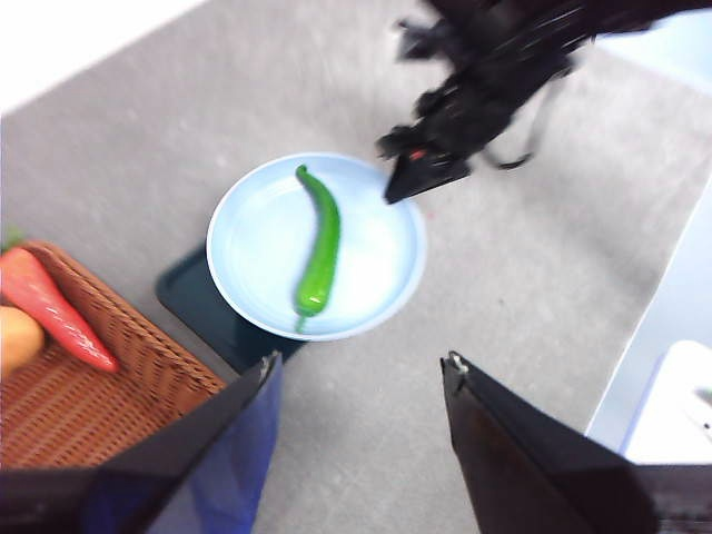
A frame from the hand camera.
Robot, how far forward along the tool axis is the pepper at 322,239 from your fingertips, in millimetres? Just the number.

323

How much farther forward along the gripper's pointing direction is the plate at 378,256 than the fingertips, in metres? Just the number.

0.331

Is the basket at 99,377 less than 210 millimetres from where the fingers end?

no

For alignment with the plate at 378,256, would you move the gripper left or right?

right

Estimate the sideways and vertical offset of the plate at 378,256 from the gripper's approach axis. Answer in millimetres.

right by 12; down by 81

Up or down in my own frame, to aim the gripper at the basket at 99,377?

down

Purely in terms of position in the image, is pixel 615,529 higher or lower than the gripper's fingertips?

lower

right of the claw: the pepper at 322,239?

no

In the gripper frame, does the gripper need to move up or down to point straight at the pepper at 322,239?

down

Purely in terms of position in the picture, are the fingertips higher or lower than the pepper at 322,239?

lower

